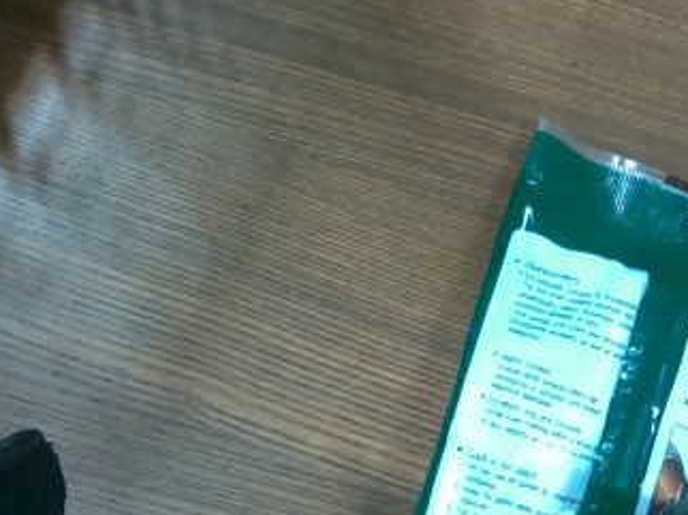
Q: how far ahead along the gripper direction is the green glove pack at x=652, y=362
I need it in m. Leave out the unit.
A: 0.124
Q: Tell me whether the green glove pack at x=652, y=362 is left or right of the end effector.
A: right
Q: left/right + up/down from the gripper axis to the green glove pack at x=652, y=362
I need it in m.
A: right by 0.079, then down by 0.076
